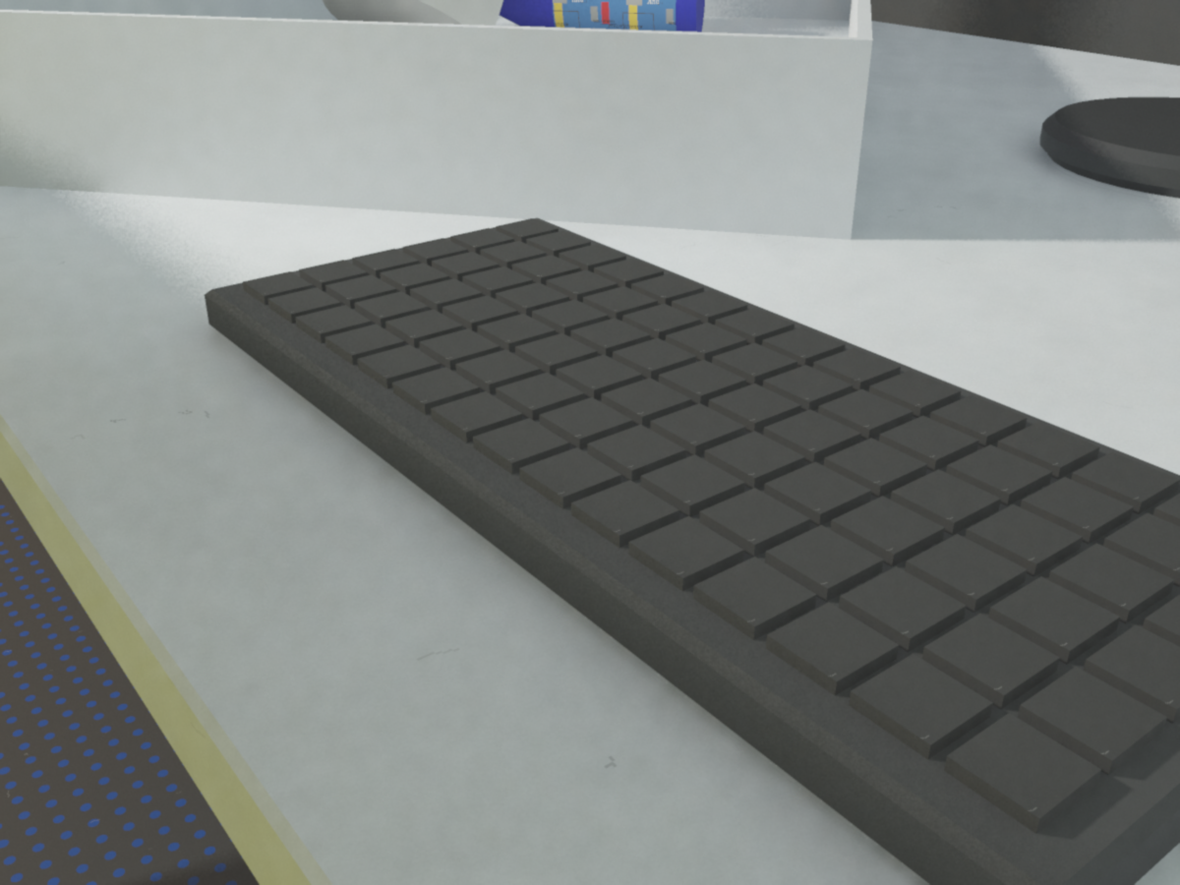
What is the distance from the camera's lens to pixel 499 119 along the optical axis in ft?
1.514

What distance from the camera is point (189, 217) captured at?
18.88 inches

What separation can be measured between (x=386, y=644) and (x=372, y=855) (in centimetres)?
5.3

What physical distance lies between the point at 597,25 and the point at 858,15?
42.0 centimetres

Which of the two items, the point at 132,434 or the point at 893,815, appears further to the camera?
the point at 132,434

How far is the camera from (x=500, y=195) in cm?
47.6

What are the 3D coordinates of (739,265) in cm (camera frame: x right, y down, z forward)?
(5.5, -6.5, 42.7)

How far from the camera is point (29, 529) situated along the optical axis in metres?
1.844

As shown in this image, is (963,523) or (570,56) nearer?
(963,523)

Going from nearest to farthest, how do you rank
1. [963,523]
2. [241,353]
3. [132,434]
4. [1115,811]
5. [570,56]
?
[1115,811]
[963,523]
[132,434]
[241,353]
[570,56]

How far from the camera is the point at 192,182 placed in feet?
1.646

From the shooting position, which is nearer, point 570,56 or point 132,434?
point 132,434

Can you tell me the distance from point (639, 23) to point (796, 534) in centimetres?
69.9

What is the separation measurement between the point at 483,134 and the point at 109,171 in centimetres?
17.3

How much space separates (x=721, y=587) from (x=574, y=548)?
0.033m

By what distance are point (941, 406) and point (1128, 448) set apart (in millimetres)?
54

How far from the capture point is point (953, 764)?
0.575 ft

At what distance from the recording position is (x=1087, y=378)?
0.339 metres

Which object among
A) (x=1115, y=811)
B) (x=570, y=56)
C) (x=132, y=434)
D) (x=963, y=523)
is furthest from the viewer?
(x=570, y=56)

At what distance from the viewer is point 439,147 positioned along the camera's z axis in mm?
472

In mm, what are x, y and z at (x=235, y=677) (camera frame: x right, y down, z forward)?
(-67, 44, 219)

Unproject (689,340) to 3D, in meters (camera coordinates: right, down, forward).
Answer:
(0.028, -0.028, 0.320)

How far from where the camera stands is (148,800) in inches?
52.24
